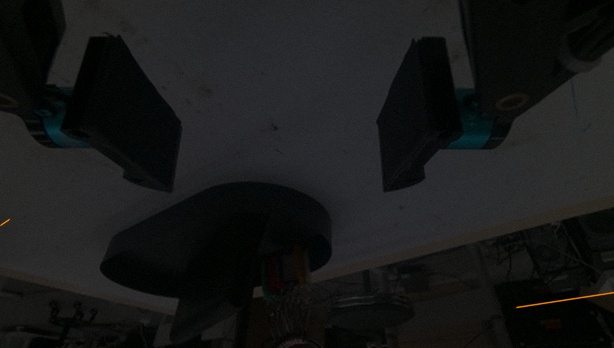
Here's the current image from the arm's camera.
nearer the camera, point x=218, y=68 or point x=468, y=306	point x=218, y=68
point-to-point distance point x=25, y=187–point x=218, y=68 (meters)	0.239
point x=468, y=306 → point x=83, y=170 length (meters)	1.713
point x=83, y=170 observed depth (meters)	0.263
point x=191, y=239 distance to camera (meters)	0.365
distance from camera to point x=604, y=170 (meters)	0.259
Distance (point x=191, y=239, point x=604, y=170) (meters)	0.403
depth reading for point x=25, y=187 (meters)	0.284
